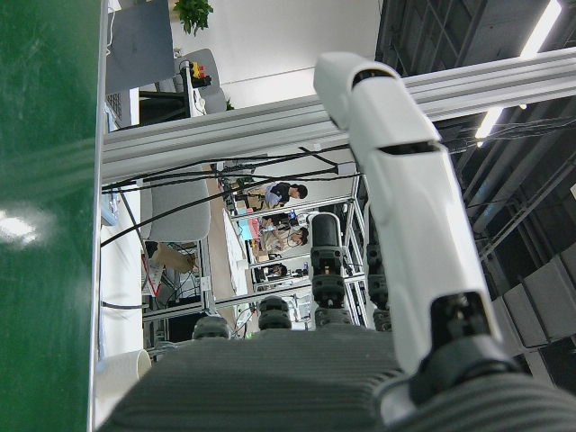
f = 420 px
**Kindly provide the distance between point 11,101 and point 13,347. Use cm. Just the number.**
13.5

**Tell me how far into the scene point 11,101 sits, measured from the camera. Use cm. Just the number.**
23.4

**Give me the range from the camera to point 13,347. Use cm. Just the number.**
20.1

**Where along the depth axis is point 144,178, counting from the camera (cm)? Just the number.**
58.6

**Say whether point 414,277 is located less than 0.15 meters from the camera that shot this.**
yes

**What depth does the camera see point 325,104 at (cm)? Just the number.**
12.1

